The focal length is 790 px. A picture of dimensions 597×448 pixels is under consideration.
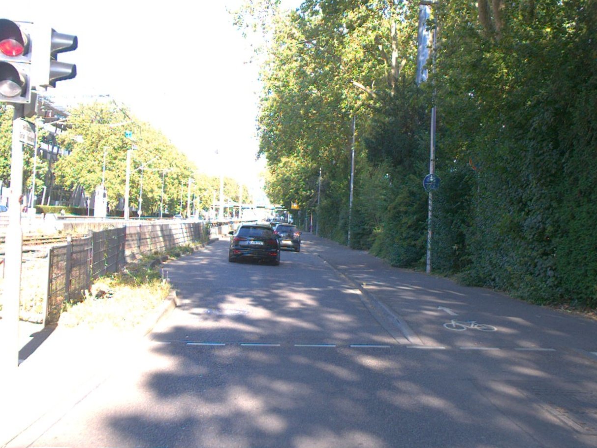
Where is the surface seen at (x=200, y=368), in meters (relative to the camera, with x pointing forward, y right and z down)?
(8.36, -1.03, 1.44)

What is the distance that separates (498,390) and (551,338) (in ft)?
11.5

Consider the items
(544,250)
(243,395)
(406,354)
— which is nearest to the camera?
(243,395)

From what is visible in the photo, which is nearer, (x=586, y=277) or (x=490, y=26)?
(x=586, y=277)

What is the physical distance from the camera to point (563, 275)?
47.8ft

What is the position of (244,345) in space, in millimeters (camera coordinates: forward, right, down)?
(9976, -671, 1451)

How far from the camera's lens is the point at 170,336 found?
34.6ft

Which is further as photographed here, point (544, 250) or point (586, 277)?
point (544, 250)

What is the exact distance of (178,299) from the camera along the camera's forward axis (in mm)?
14138

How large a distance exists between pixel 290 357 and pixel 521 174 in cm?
911

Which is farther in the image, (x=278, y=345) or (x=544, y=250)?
(x=544, y=250)

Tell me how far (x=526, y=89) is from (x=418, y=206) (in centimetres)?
1009

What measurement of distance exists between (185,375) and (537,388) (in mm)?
3427

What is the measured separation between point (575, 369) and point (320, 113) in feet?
159

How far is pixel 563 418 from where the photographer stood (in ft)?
20.9

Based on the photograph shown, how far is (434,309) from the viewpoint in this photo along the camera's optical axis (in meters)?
13.4

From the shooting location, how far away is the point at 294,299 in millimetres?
16570

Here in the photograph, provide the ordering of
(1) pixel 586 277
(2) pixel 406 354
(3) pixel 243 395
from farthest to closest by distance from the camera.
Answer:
1. (1) pixel 586 277
2. (2) pixel 406 354
3. (3) pixel 243 395

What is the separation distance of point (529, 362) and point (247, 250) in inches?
760

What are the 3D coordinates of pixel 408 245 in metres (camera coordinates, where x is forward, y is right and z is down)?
(28.11, 3.88, 0.72)

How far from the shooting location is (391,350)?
379 inches

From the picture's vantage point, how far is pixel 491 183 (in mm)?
18044

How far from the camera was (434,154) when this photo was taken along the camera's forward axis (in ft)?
87.2
